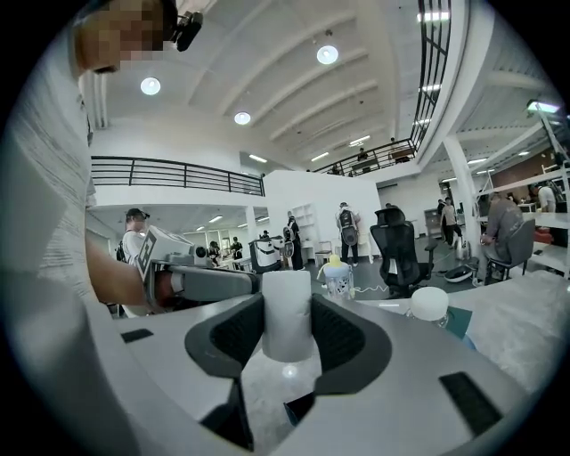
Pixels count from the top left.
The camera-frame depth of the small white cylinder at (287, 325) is nine centimetres.
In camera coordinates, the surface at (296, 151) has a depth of six hundred twenty-five centimetres.
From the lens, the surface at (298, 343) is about eight centimetres away.
